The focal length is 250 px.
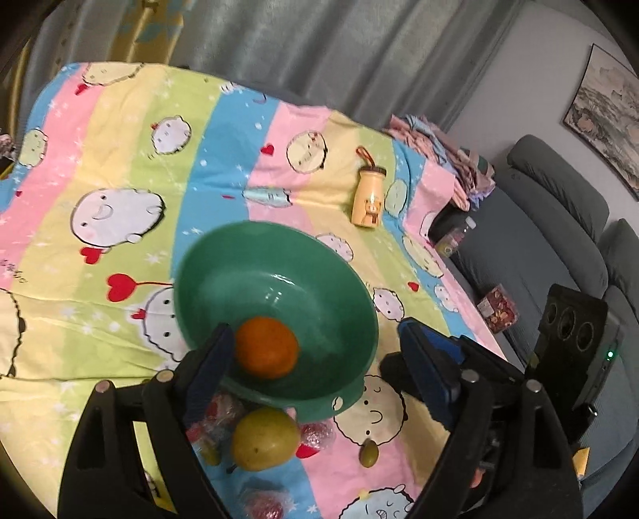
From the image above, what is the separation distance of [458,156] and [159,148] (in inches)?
33.76

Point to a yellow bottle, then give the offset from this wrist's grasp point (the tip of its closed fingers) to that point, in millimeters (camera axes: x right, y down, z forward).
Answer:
[370, 202], offset (109, -164, 389)

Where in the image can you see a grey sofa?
(539,248)

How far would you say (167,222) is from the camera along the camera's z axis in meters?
0.315

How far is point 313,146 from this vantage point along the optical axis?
0.468 meters

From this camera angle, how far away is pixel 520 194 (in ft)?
2.346

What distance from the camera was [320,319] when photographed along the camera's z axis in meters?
0.316

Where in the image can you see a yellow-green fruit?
(266, 439)

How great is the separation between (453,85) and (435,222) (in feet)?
2.933

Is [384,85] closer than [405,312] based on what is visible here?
No

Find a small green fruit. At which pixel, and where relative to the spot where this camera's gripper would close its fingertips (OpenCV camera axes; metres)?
[368, 454], offset (0.050, 0.167, 0.062)

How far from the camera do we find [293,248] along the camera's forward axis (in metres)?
0.314

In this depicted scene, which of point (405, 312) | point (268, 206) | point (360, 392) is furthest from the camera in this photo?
point (268, 206)

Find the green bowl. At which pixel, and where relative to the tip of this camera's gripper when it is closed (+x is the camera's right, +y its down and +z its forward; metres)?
(320,276), offset (0.000, -0.015, 0.192)

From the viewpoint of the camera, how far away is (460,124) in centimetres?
110.3

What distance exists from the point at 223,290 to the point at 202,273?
43 millimetres

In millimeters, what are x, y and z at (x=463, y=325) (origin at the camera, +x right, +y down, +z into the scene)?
(331, 151, 485)

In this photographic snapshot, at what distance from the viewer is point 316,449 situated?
183 millimetres

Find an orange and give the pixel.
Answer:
(266, 347)

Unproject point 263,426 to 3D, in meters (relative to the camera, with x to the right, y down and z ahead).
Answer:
(-0.044, 0.129, 0.156)

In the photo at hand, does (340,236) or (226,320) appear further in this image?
(340,236)

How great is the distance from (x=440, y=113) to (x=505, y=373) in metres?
1.428

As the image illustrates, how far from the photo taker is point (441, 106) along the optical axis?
3.423 feet
